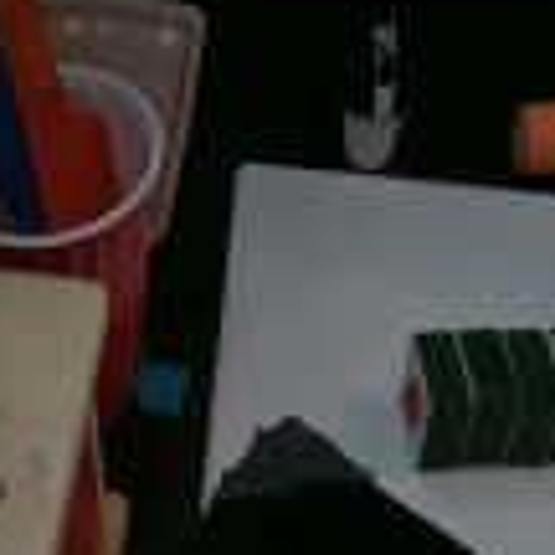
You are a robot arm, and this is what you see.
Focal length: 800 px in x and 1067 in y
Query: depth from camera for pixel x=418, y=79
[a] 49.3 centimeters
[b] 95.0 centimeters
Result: [a] 49.3 centimeters
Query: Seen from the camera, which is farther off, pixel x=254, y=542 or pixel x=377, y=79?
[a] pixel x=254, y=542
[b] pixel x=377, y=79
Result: [b] pixel x=377, y=79
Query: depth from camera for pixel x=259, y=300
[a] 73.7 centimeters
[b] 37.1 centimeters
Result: [b] 37.1 centimeters
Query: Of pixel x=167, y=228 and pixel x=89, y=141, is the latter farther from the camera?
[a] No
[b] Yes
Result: [a] No
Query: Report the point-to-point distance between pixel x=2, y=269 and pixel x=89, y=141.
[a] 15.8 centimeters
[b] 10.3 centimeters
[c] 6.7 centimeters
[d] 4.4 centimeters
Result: [c] 6.7 centimeters
